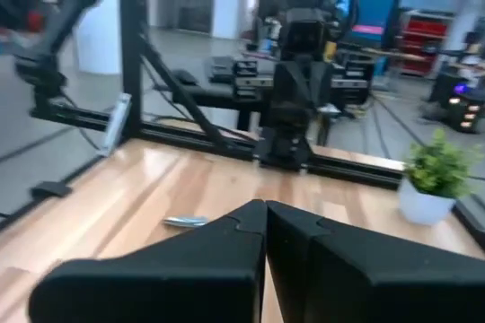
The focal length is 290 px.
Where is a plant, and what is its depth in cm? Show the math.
Position in the image: (439, 162)
Edges: (432, 194), (448, 143)
Apparent size = √((448 − 432)² + (194 − 143)²) = 53 px
Physical size ≈ 8.8 cm
Depth = focal length × physical size ÷ apparent size = 290 × 8.8 ÷ 53 = 48.2 cm
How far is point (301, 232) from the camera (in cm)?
7.0
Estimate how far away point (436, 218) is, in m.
0.52
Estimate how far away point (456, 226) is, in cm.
54.7
